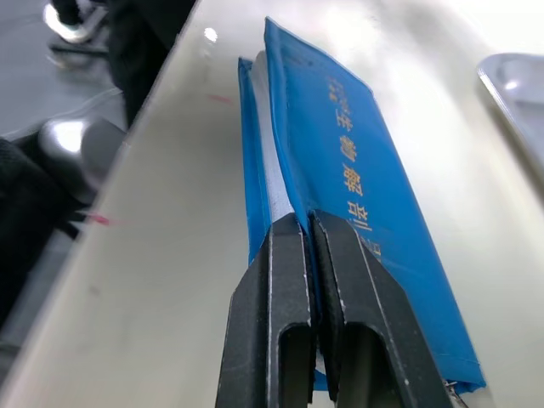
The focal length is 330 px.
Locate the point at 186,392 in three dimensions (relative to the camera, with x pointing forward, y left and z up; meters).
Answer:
(0.112, 0.029, -0.065)

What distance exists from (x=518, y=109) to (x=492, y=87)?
0.028m

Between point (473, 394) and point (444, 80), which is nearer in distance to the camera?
point (473, 394)

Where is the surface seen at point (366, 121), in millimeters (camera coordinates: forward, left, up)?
(176, -49, 41)

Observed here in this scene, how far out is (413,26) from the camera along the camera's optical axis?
32.5 centimetres

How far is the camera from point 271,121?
0.130 metres

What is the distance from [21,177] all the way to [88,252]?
17.5cm

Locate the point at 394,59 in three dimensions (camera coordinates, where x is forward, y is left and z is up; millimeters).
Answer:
(278, -101, 117)

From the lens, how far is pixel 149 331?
0.405 ft

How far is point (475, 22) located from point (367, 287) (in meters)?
0.397

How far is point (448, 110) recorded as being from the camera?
9.22 inches

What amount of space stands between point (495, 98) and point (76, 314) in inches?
10.74

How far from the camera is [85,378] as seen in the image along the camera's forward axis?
0.112 meters

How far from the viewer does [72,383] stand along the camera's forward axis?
0.364ft

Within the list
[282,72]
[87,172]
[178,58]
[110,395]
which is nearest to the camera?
[110,395]

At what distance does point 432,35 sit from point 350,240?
322mm

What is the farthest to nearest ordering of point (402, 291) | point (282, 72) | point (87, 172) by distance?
point (87, 172), point (282, 72), point (402, 291)

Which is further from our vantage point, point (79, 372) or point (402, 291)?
point (79, 372)

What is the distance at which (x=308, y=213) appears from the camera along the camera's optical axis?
0.094 meters

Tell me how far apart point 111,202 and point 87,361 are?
0.073 meters

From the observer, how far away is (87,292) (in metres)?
0.131

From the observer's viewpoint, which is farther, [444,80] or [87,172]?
[87,172]

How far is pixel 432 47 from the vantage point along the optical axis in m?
0.298
